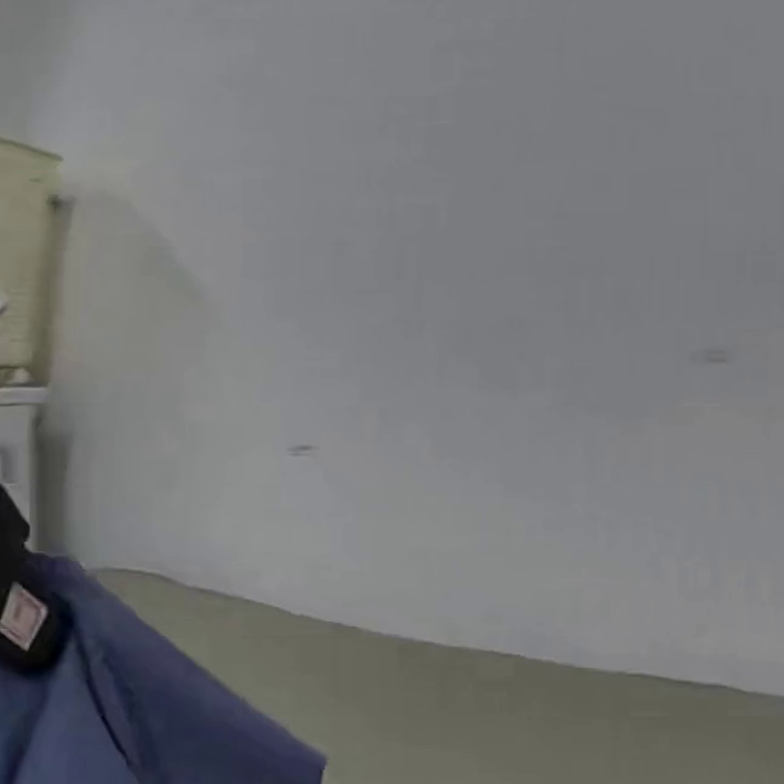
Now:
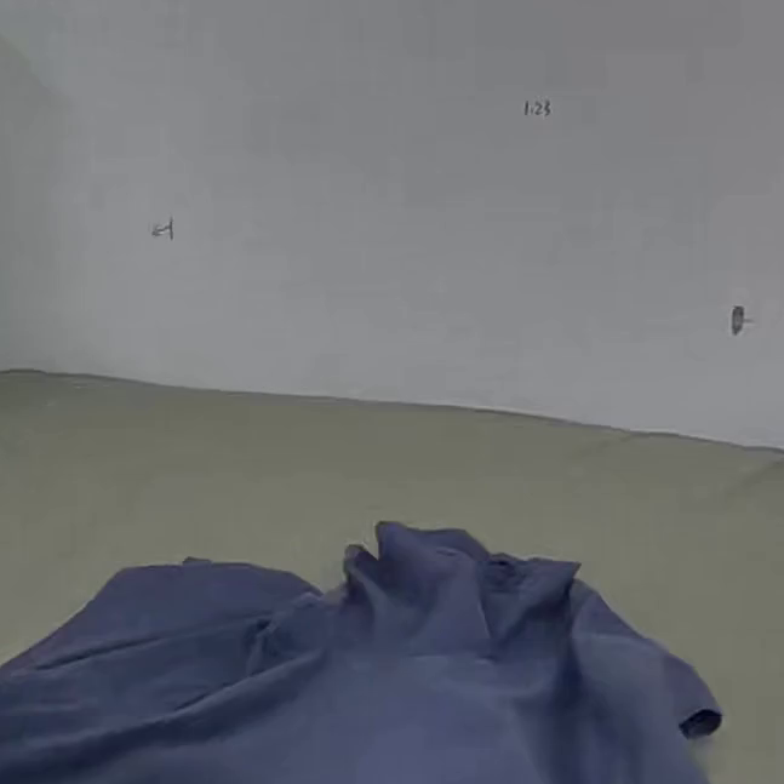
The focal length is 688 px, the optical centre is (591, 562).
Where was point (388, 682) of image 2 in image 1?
out of view
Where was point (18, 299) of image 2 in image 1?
[135, 494]
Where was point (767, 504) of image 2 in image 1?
out of view
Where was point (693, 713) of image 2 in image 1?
out of view
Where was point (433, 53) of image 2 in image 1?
[596, 292]
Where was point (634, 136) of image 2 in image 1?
out of view
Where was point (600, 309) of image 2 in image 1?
[767, 572]
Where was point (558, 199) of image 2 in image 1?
[726, 455]
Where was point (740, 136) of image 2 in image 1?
out of view
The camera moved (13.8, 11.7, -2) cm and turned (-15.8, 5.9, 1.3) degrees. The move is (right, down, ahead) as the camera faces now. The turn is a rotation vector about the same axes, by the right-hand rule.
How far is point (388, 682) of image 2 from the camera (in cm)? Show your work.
Same point in image 1: out of view, so can't triangulate
Depth ~ 35.8 cm
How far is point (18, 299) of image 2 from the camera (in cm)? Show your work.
Same point in image 1: (135, 494)
Lens distortion: too large to triangulate
Depth ~ 98.2 cm
